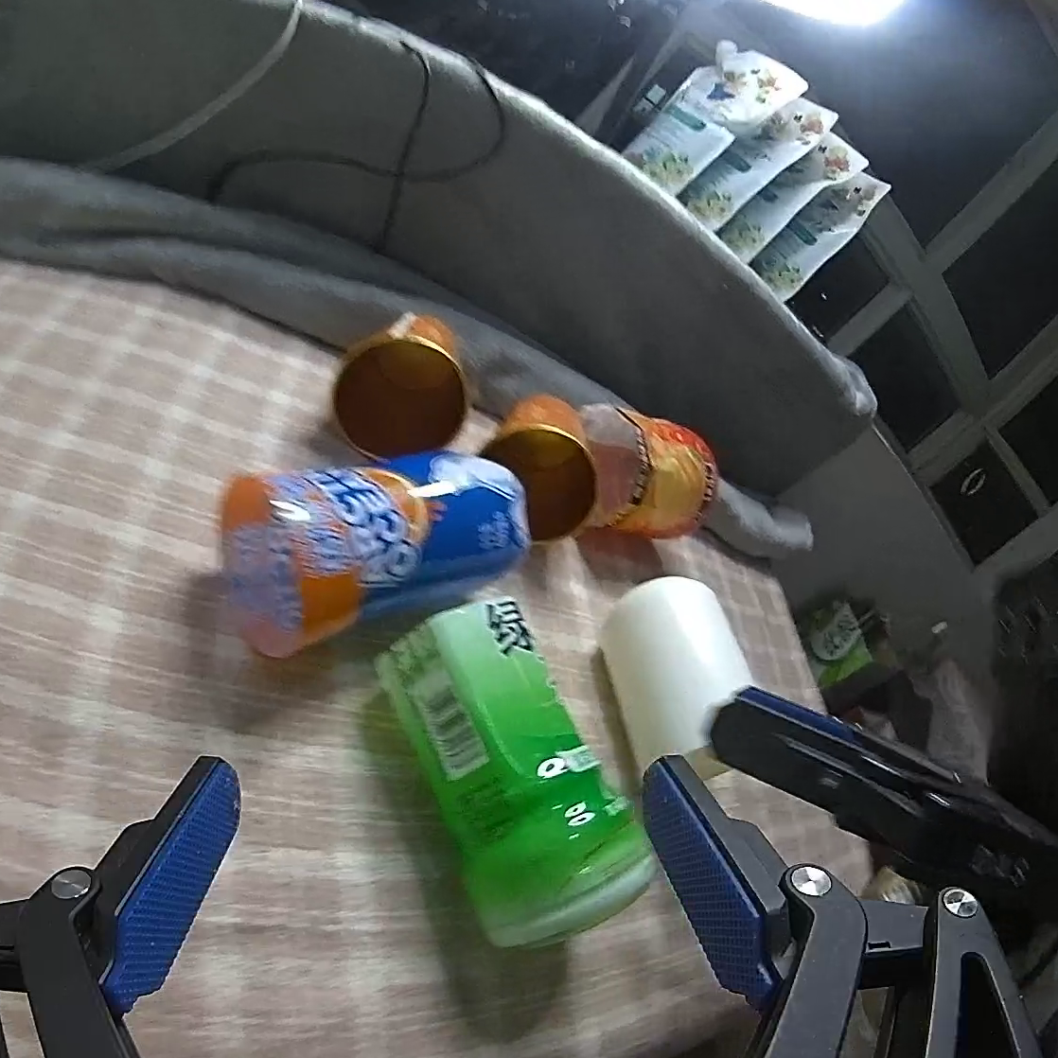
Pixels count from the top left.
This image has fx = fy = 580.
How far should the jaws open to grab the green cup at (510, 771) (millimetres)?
55 mm
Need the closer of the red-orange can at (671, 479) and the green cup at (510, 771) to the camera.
The green cup
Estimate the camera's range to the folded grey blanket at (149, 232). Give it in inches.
10.5 in
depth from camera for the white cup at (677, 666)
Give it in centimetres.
26.0 cm
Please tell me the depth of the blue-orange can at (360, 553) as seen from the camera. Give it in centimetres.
19.1 cm
